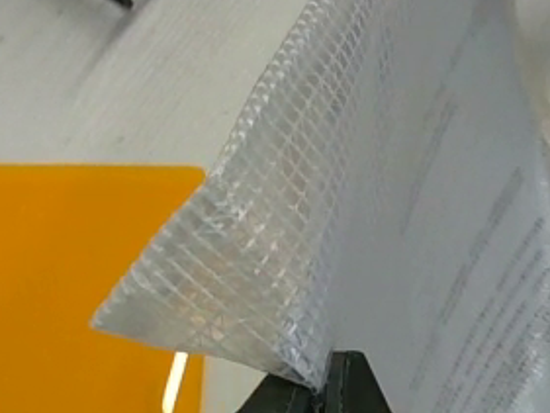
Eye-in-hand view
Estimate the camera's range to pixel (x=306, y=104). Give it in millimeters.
The distance from the camera to pixel (x=306, y=104) is 137 mm.
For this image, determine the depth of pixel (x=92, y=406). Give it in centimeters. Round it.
The range from the camera to pixel (x=92, y=406) is 38 cm.
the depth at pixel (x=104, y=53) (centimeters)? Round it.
The camera is separated from pixel (x=104, y=53) by 43 cm.
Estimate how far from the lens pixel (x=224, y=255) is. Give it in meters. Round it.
The depth of pixel (x=224, y=255) is 0.13 m.
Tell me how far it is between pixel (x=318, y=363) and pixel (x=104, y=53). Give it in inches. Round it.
The Euclidean distance from pixel (x=318, y=363) to pixel (x=104, y=53) measures 13 in.
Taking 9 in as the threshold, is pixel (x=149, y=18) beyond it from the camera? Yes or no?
Yes.
